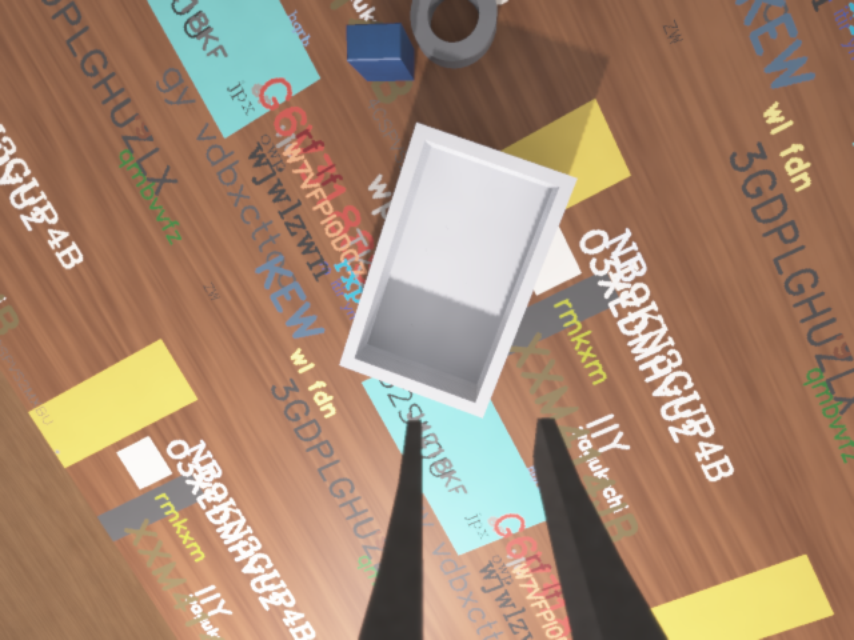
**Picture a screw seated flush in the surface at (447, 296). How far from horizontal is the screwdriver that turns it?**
approximately 90 degrees

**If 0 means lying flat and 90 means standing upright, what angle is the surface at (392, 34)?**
approximately 2 degrees

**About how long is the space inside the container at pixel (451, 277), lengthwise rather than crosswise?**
approximately 14.5 centimeters

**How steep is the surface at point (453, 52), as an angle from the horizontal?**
approximately 1 degree

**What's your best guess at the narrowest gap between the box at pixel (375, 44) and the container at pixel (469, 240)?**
approximately 3.4 centimeters

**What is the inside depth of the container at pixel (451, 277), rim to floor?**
approximately 3.9 centimeters

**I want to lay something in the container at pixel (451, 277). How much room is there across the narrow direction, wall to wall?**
approximately 8.5 centimeters

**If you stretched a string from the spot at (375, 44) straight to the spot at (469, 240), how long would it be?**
approximately 13.4 centimeters

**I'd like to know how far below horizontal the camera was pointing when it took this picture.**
approximately 76 degrees

